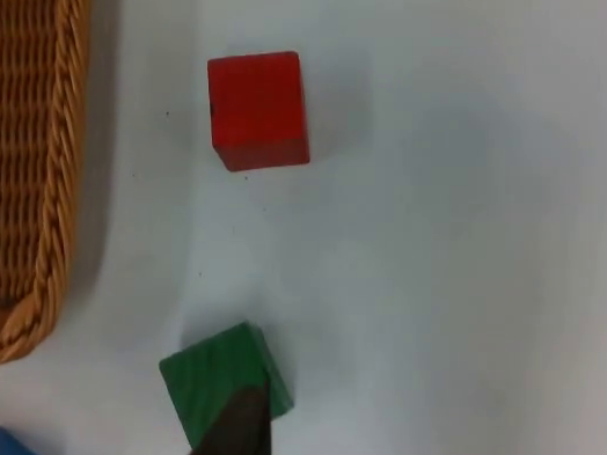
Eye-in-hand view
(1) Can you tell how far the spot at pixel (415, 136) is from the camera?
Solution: 16.2 inches
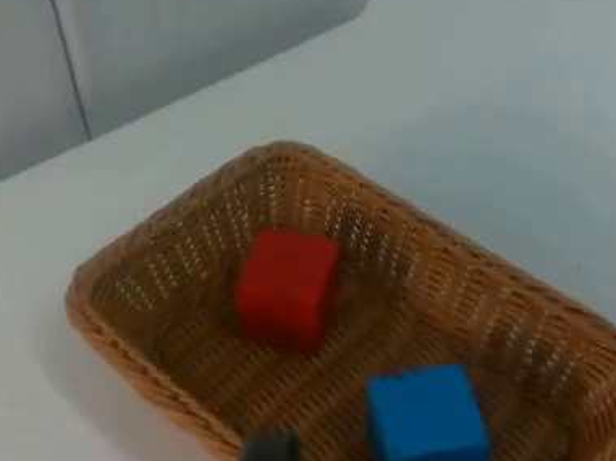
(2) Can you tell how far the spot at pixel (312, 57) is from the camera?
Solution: 31.9 inches
